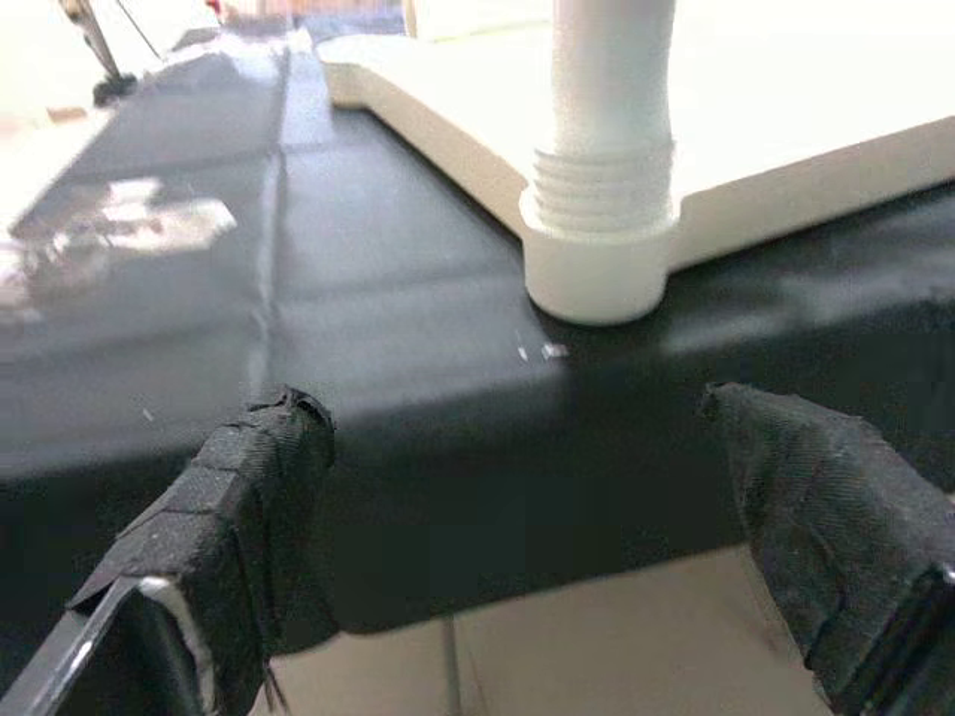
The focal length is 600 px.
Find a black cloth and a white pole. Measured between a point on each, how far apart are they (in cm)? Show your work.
Black cloth: at (525, 451), depth ~ 18.4 cm
White pole: at (599, 208), depth ~ 18.4 cm
Difference in the image plane ~ 7.8 cm
Depth difference = 18.4 - 18.4 = 0.0 cm
Distance = sqrt(difference in the image plane**2 + depth difference**2) = sqrt(7.8**2 + 0.0**2) = 7.8 cm
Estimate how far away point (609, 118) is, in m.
0.166
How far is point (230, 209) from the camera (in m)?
0.308
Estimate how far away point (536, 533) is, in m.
0.200
